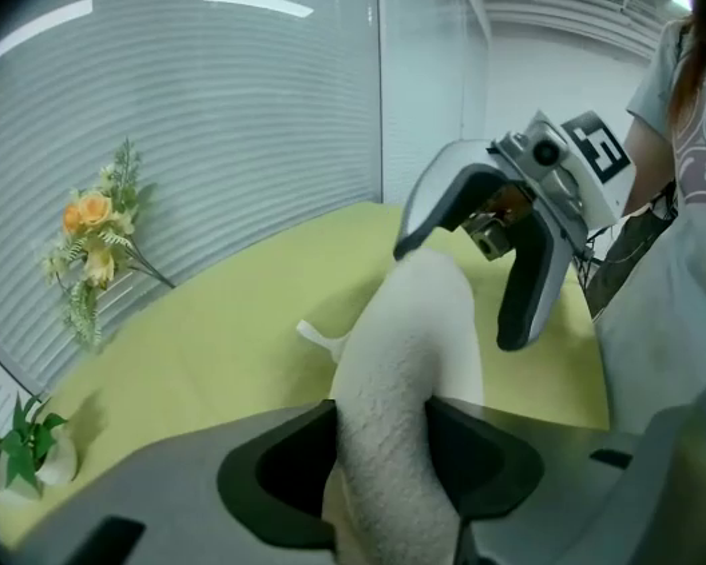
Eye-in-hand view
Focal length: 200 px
Is pixel (236, 270) less than 700 mm away from where the picture was taken? Yes or no? Answer: yes
Is the camera closer to pixel (424, 409) than to pixel (499, 225)? Yes or no? Answer: yes
Of pixel (207, 362) and pixel (375, 243), which sits deeper in the scene? Answer: pixel (375, 243)
Compare the depth of pixel (349, 237) and pixel (322, 428); which is closer to the camera? Answer: pixel (322, 428)
What's the spatial distance between pixel (207, 362) and pixel (322, 428), in millimeters? Answer: 181
